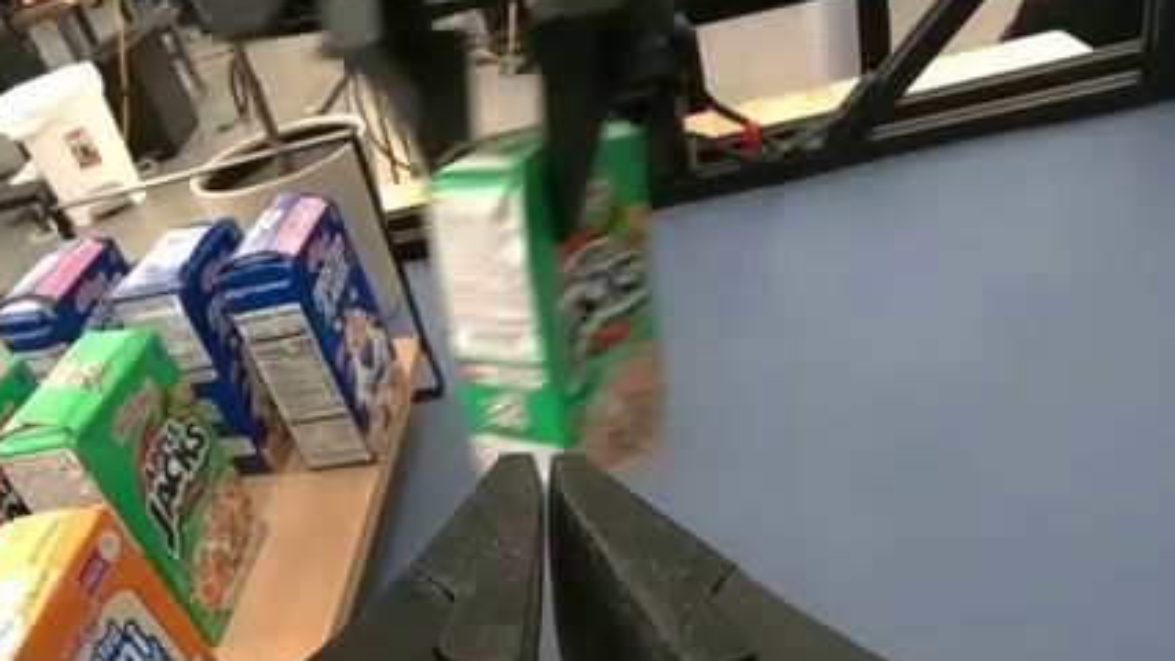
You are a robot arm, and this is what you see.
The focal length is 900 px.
The blue box located at 298,290 — how long is it? Use metres.
0.133 m.
Estimate the distance from the camera to the blue box located at 298,290. Use metres.
0.405 m.
How far back from the lens is the green cereal box located at 554,342? Use metres.
0.281 m.
